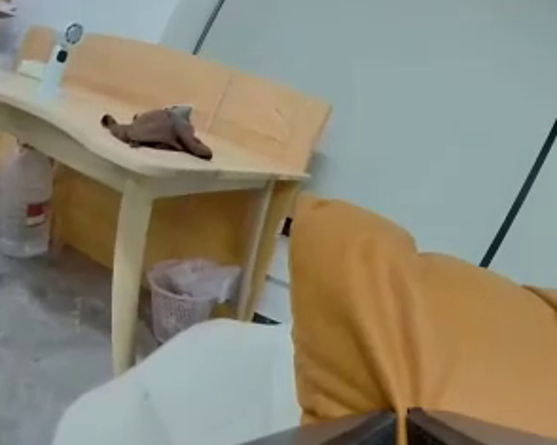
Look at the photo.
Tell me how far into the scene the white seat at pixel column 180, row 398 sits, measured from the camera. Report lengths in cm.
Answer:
45.0 cm
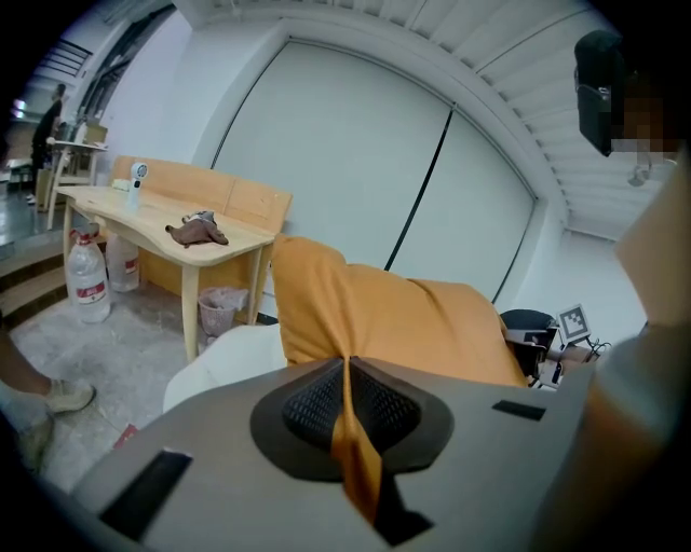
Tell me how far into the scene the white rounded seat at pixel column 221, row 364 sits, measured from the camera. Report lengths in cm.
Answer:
40.8 cm
